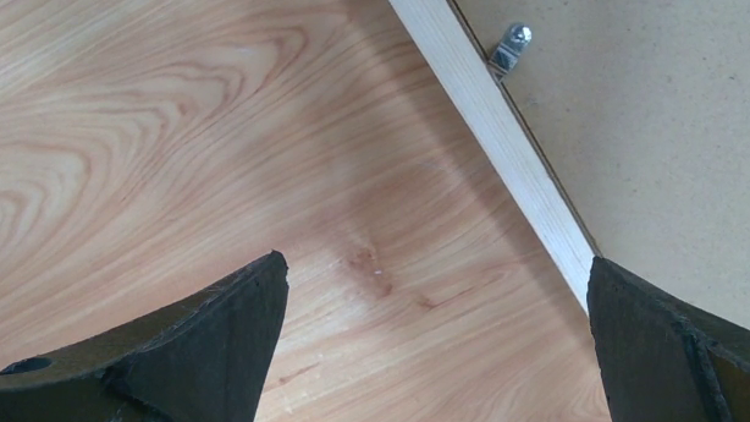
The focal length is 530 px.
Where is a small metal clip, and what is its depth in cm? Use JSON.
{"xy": [514, 42], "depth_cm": 20.8}
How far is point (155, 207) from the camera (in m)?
0.216
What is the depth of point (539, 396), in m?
0.264
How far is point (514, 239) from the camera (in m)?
0.237
